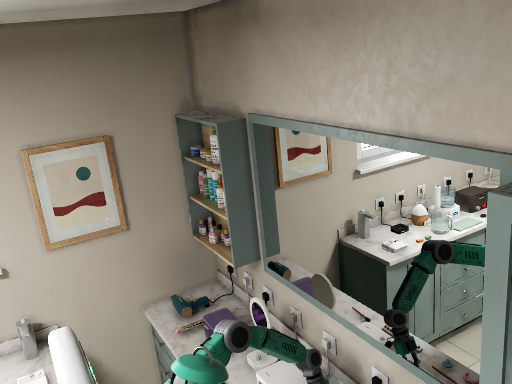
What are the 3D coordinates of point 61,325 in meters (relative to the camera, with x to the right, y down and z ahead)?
(-1.042, 0.715, 2.600)

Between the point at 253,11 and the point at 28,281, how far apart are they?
172.4 centimetres

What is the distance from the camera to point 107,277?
2.670 metres

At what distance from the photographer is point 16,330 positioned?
249.0 centimetres

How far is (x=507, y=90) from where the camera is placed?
1100 mm

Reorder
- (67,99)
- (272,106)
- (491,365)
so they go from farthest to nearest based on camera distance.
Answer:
(67,99) → (272,106) → (491,365)

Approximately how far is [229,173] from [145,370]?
1.435 meters

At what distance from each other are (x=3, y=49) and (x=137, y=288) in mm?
1407

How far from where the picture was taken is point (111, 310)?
8.933 feet

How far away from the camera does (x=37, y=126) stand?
2.335m

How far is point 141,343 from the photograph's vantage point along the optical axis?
2.860 metres

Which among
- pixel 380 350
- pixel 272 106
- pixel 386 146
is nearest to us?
pixel 386 146

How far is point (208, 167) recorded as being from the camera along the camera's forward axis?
2.415 metres

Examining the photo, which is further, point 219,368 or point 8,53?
point 8,53

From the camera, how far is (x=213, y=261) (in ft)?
9.788

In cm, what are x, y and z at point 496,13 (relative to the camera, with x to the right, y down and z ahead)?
(53.5, -39.7, 108.0)

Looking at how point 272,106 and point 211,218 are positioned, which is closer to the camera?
point 272,106

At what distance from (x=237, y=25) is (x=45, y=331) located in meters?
1.834

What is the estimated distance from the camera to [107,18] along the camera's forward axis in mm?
2386

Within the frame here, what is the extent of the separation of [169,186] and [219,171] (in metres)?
0.536

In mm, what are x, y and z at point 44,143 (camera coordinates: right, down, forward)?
(-1031, -236, 2366)

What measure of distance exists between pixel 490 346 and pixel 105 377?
7.624ft
